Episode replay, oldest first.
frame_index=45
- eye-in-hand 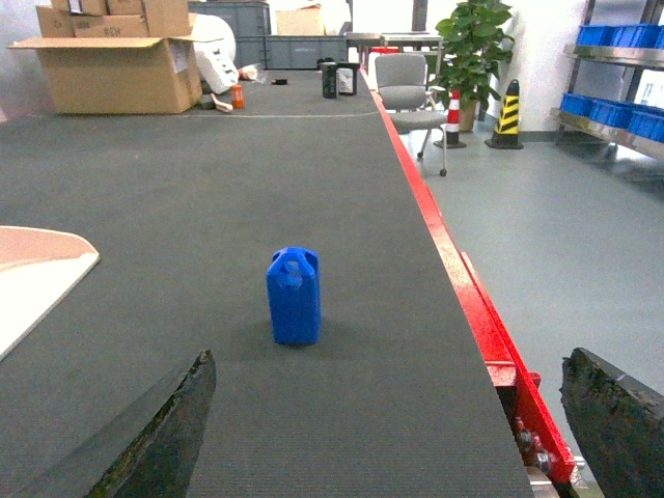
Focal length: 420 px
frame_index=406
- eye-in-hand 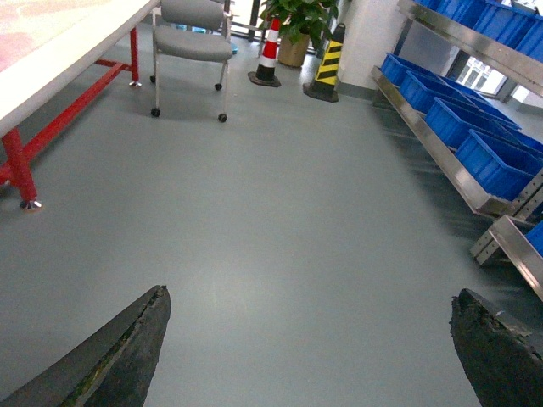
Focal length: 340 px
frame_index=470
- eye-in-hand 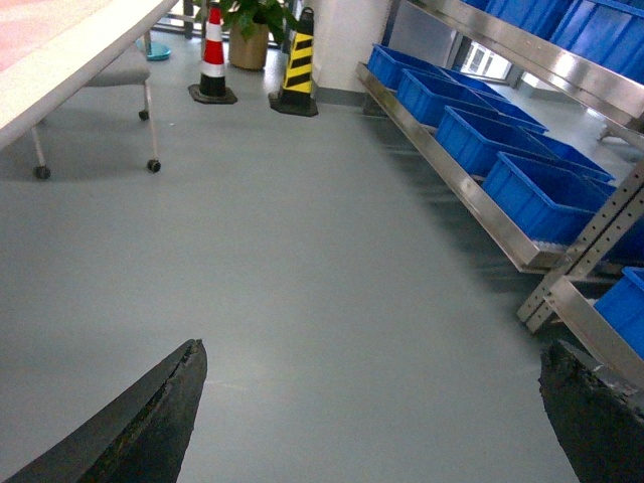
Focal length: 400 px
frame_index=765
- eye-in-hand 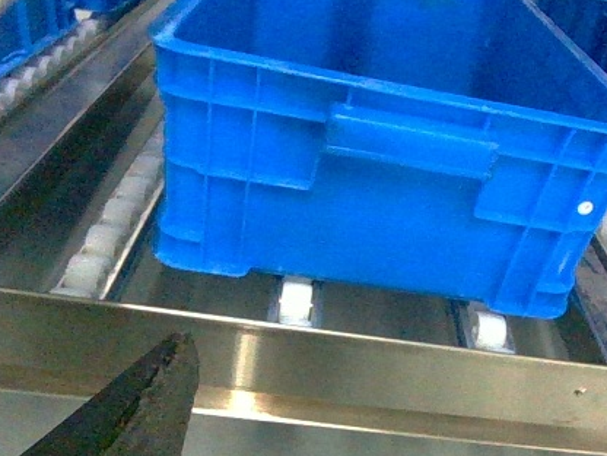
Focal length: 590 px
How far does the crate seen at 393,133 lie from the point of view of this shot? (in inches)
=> 12.9
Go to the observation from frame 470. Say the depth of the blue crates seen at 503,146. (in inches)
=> 67.5
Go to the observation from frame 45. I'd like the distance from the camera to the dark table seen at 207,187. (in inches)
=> 32.9
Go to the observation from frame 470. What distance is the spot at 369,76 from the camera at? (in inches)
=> 103.8
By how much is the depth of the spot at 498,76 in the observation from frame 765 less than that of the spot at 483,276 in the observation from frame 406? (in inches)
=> 44.7
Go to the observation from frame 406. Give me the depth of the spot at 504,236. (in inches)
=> 59.3
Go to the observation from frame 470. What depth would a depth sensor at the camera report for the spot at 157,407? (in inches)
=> 3.0
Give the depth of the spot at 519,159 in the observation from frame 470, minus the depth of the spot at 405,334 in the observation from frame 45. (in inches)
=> 49.7
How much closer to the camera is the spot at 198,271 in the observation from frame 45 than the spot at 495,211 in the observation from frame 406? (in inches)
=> 45.0
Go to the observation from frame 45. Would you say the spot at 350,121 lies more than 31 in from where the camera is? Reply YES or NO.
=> YES
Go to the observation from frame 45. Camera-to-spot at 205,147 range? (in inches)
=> 43.5
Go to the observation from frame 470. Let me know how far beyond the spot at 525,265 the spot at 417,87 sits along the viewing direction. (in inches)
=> 28.2
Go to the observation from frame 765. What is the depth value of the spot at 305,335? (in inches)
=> 14.5
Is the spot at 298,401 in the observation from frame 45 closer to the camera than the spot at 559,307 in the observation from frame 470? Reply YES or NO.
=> YES
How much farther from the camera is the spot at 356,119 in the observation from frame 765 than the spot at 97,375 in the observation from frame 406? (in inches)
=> 10.2
